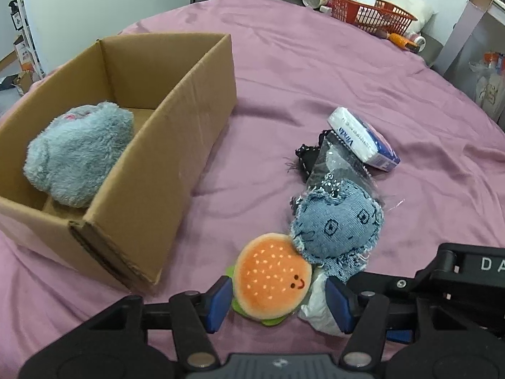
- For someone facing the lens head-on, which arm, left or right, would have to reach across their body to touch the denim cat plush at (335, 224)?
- Right.
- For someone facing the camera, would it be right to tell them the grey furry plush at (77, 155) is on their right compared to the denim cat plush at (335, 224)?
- Yes.
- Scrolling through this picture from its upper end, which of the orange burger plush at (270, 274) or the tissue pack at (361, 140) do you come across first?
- The tissue pack.
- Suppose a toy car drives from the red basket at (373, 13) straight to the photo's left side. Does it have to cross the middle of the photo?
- Yes.
